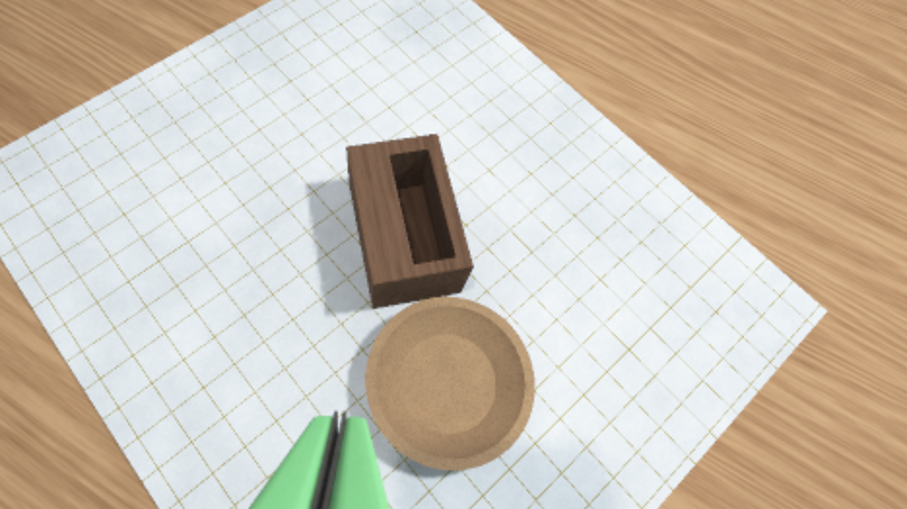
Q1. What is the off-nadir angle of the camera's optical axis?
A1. approximately 23°

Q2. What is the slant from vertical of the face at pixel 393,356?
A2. approximately 45°

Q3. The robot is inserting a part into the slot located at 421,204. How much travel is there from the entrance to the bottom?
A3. approximately 3.9 centimeters

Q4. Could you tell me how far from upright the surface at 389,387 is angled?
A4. approximately 46°

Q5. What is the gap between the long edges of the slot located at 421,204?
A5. approximately 2.1 centimeters

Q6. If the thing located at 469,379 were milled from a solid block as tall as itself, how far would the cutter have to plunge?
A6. approximately 1.2 centimeters

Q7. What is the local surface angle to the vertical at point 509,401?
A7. approximately 44°

